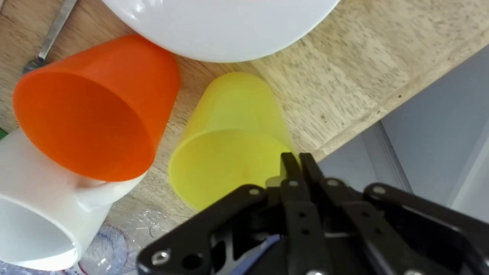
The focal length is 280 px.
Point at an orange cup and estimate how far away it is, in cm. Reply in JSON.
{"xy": [94, 100], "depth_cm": 19.4}
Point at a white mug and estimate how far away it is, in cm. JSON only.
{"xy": [53, 211], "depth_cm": 16.9}
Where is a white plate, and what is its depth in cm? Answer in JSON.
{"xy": [218, 31], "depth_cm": 17.8}
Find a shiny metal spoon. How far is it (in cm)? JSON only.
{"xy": [56, 24], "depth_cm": 20.1}
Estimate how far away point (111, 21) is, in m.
0.20
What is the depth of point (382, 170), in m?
0.53
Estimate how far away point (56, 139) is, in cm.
17.4
